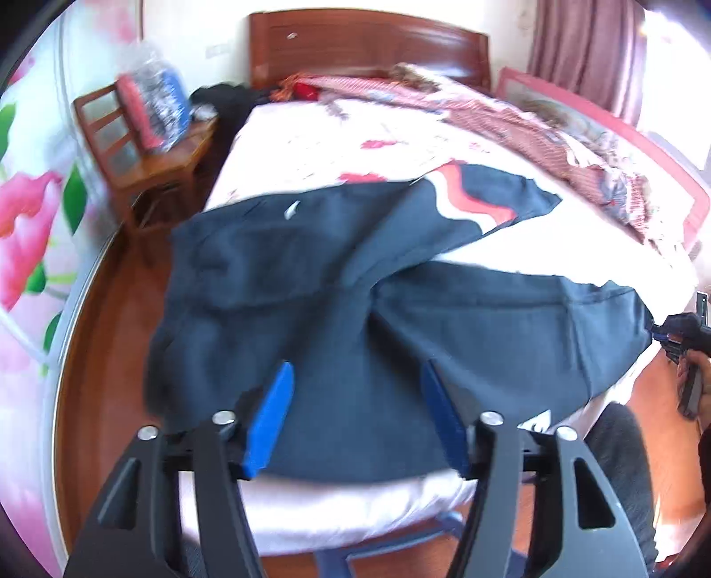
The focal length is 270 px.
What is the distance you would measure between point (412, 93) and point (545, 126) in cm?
62.8

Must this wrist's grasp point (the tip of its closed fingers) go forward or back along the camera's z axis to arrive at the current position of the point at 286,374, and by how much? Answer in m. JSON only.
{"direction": "back", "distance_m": 0.023}

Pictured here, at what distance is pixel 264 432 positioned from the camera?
0.249ft

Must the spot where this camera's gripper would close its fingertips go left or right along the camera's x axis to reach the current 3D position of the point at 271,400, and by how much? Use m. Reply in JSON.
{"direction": "left", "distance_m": 0.029}

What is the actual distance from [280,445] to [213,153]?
1.448 meters

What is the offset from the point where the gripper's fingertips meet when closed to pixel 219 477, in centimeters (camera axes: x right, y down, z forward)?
(-3.3, 0.9, -8.1)

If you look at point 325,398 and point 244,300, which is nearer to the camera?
point 325,398

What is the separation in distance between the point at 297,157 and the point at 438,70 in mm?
1737

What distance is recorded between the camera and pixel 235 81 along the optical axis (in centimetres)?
121.6

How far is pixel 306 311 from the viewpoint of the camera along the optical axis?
260 millimetres

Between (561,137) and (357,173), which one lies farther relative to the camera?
(561,137)

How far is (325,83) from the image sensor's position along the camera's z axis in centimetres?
102.7

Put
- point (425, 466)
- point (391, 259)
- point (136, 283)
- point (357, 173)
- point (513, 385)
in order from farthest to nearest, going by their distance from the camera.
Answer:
point (136, 283)
point (357, 173)
point (391, 259)
point (513, 385)
point (425, 466)

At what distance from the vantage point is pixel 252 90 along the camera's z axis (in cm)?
108.6

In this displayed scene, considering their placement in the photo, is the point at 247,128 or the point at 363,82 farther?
the point at 363,82

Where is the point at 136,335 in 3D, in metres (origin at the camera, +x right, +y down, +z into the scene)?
(-0.841, 0.139, 0.795)

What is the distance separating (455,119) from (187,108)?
117.7 cm

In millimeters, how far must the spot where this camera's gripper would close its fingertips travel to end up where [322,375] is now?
102

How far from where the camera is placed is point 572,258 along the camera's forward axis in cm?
40.4

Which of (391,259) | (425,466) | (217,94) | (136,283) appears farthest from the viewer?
(217,94)

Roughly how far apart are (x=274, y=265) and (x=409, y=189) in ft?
0.778

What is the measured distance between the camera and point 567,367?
256 mm

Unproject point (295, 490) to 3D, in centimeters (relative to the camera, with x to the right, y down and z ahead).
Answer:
(-5.1, 16.2, 18.7)

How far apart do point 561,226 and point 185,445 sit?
69.8 cm

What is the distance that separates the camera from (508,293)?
31.2 centimetres

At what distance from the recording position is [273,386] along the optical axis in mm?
93

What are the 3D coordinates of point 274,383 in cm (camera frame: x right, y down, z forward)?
(-3.0, 3.1, 9.5)
